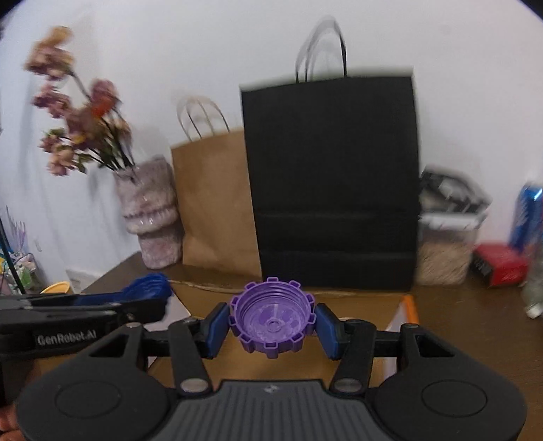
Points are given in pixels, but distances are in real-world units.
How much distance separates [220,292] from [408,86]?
0.373 metres

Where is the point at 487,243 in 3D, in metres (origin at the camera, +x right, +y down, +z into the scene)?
(0.429, 0.031, 0.386)

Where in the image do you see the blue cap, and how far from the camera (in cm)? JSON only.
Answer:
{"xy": [149, 287], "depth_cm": 18.7}

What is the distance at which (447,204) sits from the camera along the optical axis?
31.5 centimetres

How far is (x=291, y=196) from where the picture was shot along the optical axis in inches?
15.25

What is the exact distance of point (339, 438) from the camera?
0.035m

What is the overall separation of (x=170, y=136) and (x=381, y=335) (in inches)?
22.91

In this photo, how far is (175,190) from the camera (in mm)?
563

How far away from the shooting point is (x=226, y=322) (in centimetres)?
12.0

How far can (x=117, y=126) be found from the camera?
1.585ft

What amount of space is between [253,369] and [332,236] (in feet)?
0.718

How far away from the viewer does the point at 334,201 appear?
1.199ft

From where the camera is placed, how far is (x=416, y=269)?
0.366m

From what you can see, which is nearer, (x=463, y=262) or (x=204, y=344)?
(x=204, y=344)

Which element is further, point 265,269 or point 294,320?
point 265,269

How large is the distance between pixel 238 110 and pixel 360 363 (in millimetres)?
491

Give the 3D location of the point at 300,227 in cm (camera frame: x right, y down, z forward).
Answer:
(4.4, 1.0, 39.7)

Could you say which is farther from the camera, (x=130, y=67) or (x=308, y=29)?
(x=130, y=67)

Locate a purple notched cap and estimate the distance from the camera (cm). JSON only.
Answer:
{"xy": [272, 317], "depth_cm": 14.2}
